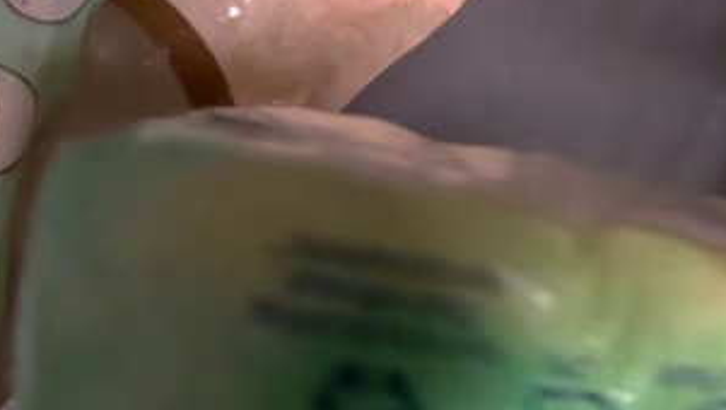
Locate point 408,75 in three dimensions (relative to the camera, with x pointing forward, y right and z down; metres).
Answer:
(0.139, 0.008, -0.023)

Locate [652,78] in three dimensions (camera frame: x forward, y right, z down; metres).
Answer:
(0.147, 0.055, -0.024)

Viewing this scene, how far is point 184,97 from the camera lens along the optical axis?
120mm

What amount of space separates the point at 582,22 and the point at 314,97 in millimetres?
53

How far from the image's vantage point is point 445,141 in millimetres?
143

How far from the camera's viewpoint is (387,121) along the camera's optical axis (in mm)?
140

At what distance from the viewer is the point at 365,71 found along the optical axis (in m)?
0.13

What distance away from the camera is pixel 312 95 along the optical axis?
0.428 ft

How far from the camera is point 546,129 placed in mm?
146

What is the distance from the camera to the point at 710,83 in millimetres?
148

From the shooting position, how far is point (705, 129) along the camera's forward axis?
0.15m

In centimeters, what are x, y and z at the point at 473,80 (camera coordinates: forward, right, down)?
(14.2, 2.0, -2.3)

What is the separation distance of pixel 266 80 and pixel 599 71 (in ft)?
0.21

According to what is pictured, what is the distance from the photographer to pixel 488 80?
0.14 metres

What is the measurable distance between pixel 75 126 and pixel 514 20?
0.256 feet
